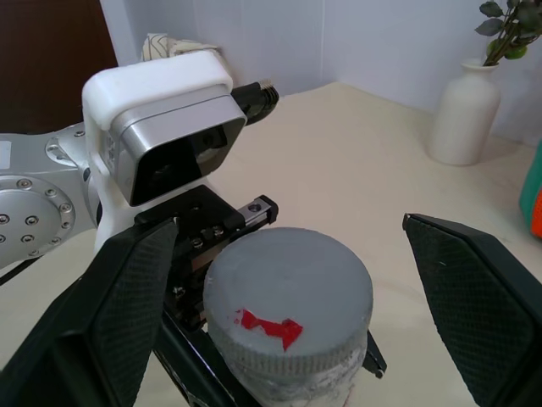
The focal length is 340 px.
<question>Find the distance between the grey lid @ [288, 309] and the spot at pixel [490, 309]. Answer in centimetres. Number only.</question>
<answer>4.5</answer>
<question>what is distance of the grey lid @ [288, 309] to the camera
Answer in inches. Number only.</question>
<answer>3.4</answer>
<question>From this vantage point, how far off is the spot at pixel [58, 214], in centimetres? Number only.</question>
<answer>17.8</answer>
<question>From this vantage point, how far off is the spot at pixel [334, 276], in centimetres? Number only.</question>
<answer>9.6</answer>
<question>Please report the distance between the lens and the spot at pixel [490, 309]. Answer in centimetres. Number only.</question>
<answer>6.5</answer>
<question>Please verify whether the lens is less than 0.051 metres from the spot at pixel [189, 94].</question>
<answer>no</answer>
